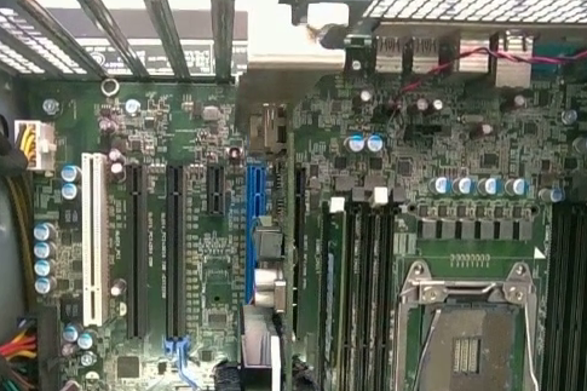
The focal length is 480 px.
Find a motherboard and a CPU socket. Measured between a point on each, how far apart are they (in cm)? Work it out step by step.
Motherboard: pixel (178, 153), depth ≈ 24.5 cm
CPU socket: pixel (466, 354), depth ≈ 25.7 cm
Gap across the image ≈ 18.8 cm
Depth gap = 25.7 - 24.5 = 1.2 cm
Distance = √(gap across the image² + depth gap²) = √(18.8² + 1.2²) = 18.8 cm
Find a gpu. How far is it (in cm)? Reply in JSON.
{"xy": [262, 354], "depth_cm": 13.5}
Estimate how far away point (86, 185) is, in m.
0.23
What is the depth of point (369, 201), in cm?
23.9
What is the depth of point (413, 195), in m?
0.25
